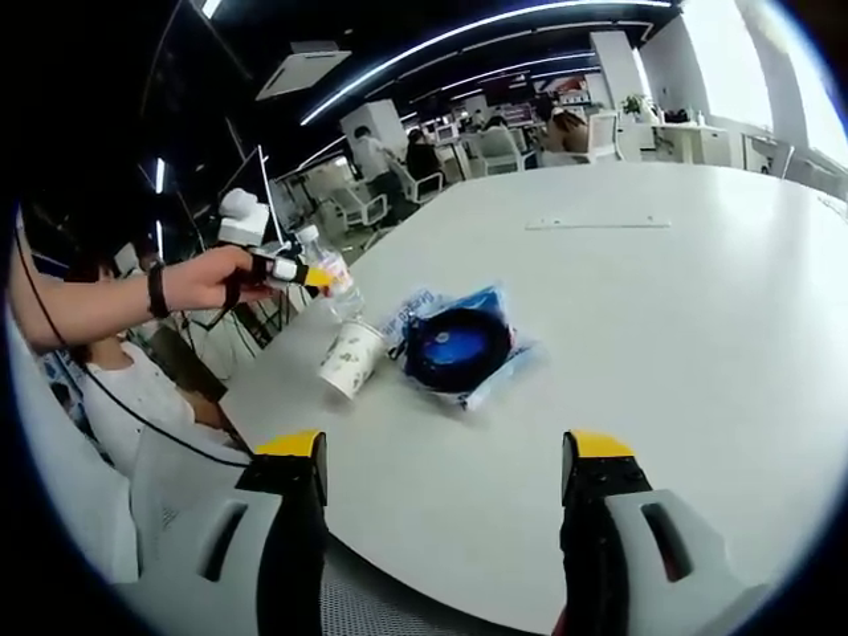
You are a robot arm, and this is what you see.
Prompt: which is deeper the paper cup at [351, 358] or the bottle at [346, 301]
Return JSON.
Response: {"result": "bottle"}

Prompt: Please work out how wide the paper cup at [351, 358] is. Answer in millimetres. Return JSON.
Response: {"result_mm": 57}

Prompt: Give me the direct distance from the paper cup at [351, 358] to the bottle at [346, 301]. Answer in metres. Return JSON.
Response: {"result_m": 0.153}

